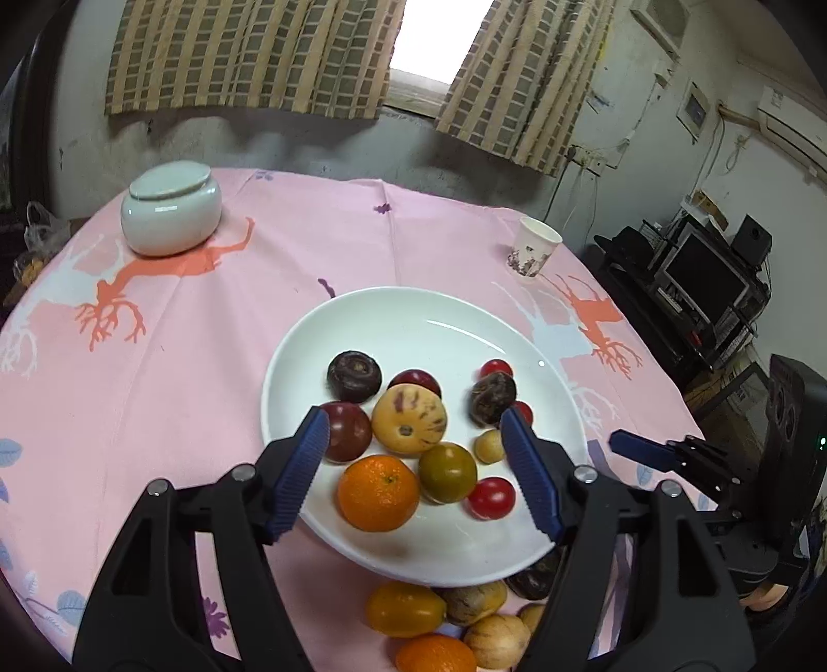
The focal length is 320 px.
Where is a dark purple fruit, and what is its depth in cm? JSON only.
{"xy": [354, 374], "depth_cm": 22.3}
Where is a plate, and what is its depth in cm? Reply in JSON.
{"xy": [406, 327], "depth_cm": 29.6}
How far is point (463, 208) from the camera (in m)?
0.59
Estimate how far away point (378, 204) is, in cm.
48.7
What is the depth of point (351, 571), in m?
0.15
